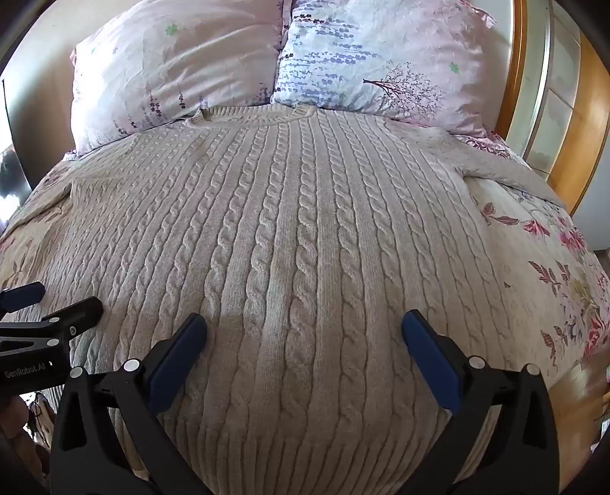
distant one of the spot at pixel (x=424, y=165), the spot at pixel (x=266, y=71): the spot at pixel (x=266, y=71)
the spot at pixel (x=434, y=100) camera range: 29.4 cm
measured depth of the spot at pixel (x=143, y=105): 30.5 cm
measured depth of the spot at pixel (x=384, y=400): 8.4 cm
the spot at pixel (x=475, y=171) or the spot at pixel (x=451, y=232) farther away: the spot at pixel (x=475, y=171)
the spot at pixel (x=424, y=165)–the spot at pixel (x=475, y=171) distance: 10.2 cm
